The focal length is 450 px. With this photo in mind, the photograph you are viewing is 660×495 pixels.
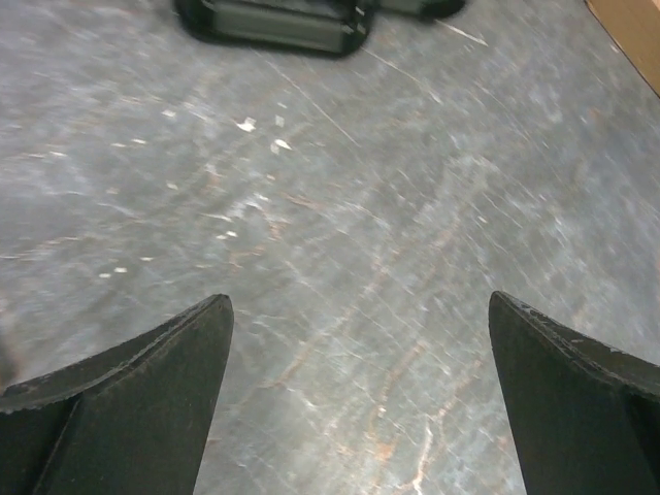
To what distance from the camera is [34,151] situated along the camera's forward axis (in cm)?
24.5

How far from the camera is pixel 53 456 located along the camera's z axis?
67mm

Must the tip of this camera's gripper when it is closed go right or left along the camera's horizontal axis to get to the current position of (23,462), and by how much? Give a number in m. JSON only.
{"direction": "left", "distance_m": 0.050}

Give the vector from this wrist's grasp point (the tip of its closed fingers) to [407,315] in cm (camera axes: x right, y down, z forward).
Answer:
(4.1, 2.5, 13.6)

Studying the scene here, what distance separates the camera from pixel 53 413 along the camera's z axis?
6.7cm

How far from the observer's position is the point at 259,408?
0.780 feet

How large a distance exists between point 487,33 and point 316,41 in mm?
195

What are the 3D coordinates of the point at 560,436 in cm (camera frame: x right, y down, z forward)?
(5.0, 4.1, 9.1)

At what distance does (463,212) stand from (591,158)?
0.578ft

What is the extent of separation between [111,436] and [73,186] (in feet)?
0.66

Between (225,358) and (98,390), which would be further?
(225,358)

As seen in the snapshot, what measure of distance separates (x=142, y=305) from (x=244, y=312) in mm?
52

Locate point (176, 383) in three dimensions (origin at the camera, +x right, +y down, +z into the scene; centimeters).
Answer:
(-3.6, 3.2, 10.7)

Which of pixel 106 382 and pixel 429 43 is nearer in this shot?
pixel 106 382

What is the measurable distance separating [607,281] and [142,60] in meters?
0.39

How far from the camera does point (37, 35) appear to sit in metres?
0.27

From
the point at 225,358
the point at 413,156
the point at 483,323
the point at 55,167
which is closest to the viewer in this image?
the point at 225,358

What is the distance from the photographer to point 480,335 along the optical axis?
0.975ft

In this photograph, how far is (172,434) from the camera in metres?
0.10

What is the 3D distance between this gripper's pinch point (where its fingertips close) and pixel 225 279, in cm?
12.6

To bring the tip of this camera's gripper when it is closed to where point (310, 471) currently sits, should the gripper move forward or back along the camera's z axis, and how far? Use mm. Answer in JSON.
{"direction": "forward", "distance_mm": 87}

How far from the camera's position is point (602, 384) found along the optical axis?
0.07m

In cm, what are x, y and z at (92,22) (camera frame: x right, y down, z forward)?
(-14.3, -13.7, 28.0)

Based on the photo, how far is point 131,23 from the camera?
0.29m

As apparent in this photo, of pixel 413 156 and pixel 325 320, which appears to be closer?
pixel 325 320

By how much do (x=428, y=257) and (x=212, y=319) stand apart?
201 mm

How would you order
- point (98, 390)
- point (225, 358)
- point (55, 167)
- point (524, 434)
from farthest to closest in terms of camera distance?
1. point (55, 167)
2. point (225, 358)
3. point (524, 434)
4. point (98, 390)
